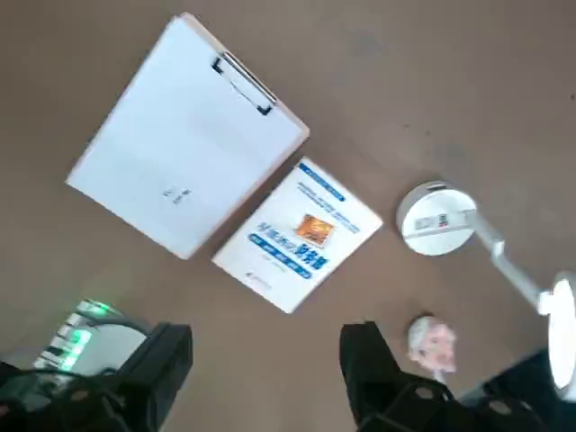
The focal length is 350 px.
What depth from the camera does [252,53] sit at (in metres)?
0.454

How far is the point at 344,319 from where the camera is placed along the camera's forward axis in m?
0.678

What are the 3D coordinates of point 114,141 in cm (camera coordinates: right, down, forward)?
(-25.5, -11.3, 50.1)

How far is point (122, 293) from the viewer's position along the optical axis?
0.636m

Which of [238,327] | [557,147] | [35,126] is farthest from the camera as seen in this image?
[238,327]

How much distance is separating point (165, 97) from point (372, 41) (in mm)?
285

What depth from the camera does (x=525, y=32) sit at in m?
0.449

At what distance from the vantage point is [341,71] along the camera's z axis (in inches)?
18.36

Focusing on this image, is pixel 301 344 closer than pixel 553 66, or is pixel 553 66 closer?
pixel 553 66

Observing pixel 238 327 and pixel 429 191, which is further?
pixel 238 327

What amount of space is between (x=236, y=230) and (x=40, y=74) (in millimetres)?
344

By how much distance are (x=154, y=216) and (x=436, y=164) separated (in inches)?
17.72

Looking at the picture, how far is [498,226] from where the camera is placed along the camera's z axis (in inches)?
23.10

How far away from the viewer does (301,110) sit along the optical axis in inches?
19.26

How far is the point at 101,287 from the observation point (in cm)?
62.8

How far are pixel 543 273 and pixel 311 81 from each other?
548mm

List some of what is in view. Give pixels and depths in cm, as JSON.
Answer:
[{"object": "switch", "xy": [437, 220], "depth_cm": 54.0}]

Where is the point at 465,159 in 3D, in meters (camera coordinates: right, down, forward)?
(0.267, -0.092, 0.529)
